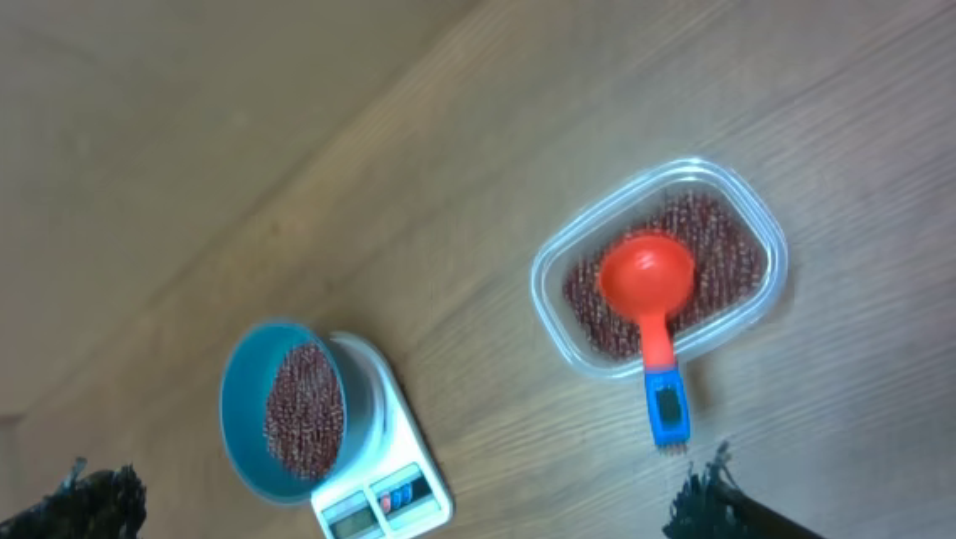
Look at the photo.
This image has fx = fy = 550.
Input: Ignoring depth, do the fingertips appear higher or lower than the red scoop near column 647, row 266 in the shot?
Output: lower
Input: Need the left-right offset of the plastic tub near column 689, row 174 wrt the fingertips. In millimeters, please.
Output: 184 mm to the right
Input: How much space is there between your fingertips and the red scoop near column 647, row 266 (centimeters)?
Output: 34.3 cm
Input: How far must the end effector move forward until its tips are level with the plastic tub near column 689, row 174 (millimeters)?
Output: 298 mm
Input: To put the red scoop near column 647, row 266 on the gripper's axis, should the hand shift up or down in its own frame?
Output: down
